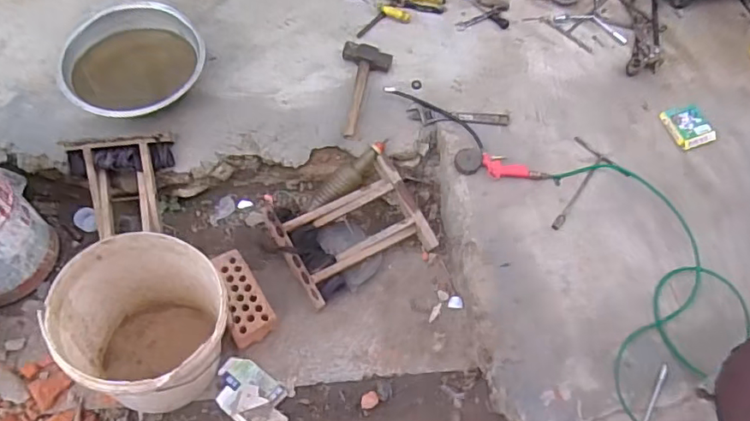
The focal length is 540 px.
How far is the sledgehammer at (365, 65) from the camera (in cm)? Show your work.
Edge pixels: (388, 53), (344, 136)
Actual span parallel to the image plane ≈ 27.8 cm
Span in the image = √((388 - 344)² + (136 - 53)²) = 94 px
Depth = focal length · actual span / span in the image = 540 · 27.8 / 94 = 159.7 cm
